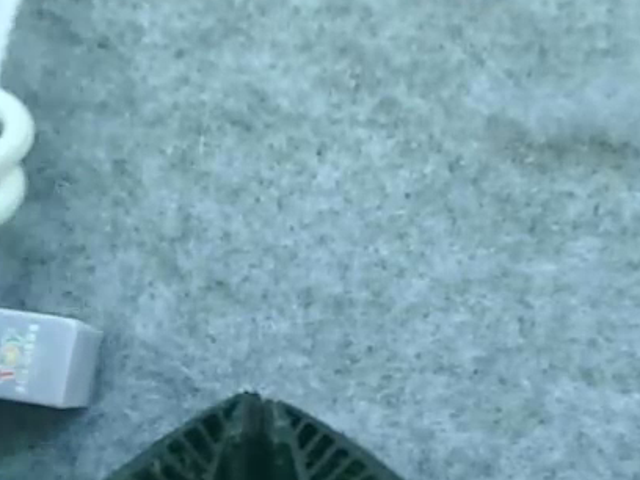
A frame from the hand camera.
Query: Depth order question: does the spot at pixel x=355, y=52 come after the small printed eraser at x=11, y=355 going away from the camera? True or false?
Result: True
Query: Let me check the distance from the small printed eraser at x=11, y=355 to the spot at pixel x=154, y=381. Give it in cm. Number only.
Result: 2.7
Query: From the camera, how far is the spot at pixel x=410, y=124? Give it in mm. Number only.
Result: 157
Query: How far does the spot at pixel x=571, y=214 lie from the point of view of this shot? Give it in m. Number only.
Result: 0.152
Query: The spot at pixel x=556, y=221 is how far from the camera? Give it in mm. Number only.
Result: 152
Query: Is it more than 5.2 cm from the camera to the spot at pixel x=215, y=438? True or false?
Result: True
